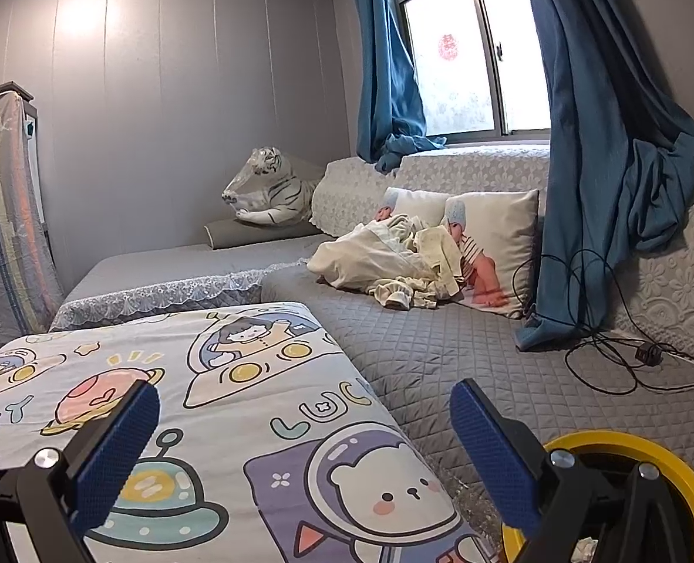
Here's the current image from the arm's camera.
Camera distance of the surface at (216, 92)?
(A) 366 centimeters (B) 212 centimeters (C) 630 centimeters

(B)

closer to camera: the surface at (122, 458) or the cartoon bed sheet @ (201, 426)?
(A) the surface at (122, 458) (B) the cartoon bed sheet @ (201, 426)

(A)

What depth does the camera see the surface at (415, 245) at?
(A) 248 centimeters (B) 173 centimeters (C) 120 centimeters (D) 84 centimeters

(C)

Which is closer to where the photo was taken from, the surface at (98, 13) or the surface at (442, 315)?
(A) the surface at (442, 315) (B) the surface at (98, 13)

(A)

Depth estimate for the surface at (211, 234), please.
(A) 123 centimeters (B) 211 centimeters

(B)

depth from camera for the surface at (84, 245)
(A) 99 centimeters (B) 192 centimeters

(B)

